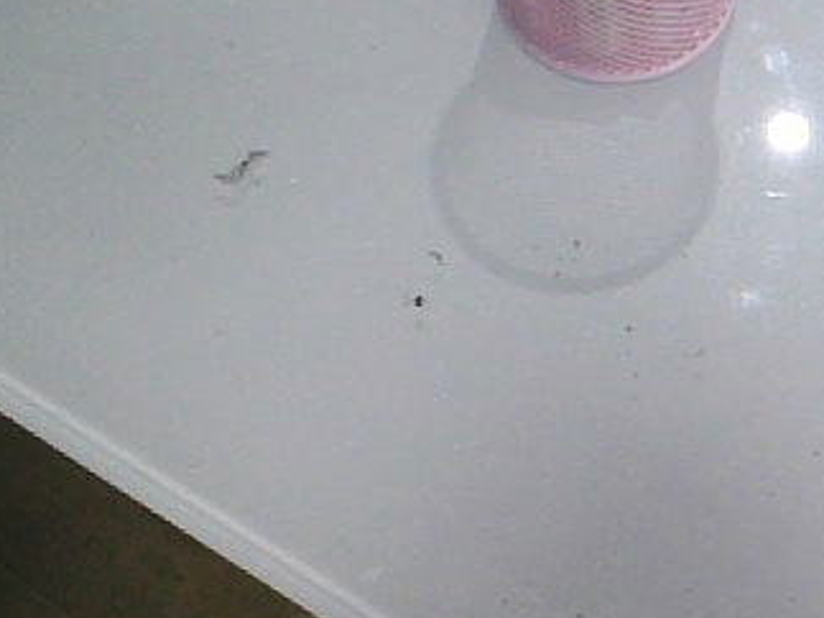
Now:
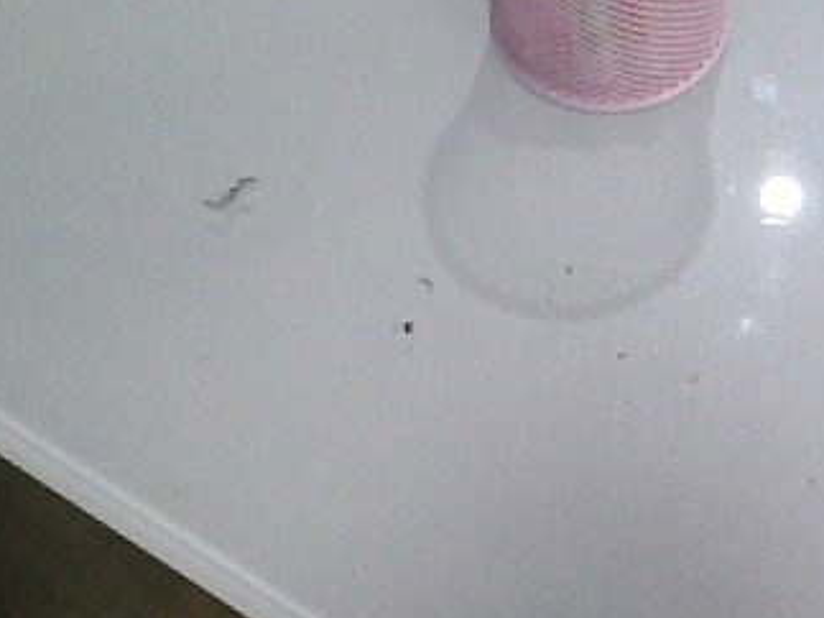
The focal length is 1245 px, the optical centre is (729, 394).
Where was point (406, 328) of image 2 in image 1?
[417, 301]
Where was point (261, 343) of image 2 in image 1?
[276, 315]
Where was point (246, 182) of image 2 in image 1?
[256, 155]
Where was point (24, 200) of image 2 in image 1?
[40, 172]
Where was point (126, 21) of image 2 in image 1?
out of view
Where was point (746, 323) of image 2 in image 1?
[751, 296]
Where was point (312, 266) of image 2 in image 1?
[324, 239]
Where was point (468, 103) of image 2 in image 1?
[475, 73]
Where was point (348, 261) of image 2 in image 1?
[359, 234]
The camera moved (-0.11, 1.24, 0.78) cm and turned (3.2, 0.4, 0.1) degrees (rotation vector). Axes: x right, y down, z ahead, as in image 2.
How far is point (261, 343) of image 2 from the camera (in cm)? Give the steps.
Same point in image 1: (276, 315)
Lens distortion: small
Corrected for the turn = (276, 315) rotated by (-3.2, -0.4, -0.1) degrees = (267, 385)
Shift in y = 385 - 343 = 42 px
Pixels from centre = 385 - 394 = -9 px
Depth = (focal length · move down - pixels from centre · move ahead) / shift = (1245 · 1.24 - (-9) · 0.78) / 42 = (1543.8 - (-7.02)) / 42 = 1550.82 / 42 = 36.9 cm
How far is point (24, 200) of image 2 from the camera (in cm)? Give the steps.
Same point in image 1: (40, 172)
Lens distortion: too large to triangulate
Estimated depth ≈ 39.2 cm
